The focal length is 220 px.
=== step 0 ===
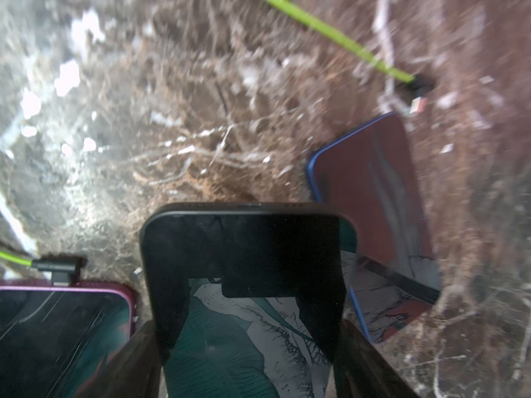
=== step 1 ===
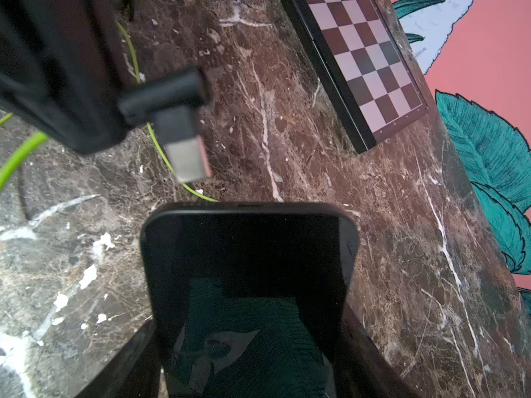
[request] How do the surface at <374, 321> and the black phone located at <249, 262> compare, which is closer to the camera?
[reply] Closer: the black phone located at <249, 262>
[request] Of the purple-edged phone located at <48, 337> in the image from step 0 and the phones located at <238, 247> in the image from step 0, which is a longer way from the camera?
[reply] The purple-edged phone, it's more distant.
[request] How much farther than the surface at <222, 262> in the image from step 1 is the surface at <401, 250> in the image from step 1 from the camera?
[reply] Roughly 23.5 centimetres.
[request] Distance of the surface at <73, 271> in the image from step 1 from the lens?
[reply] Close to 14.0 centimetres.
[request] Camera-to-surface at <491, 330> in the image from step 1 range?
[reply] About 35.8 centimetres from the camera.
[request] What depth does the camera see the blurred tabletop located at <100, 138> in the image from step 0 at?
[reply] Estimated at 10.4 centimetres.
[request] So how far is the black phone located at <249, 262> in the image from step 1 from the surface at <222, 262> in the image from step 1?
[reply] 0.9 centimetres
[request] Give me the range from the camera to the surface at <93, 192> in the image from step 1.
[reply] 15.5 centimetres, roughly.
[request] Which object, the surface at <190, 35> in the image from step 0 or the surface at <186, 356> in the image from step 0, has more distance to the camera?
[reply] The surface at <190, 35> in the image from step 0 sits farther back.
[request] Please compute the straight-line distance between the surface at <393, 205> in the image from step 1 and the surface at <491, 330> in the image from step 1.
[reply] Roughly 24.0 centimetres.
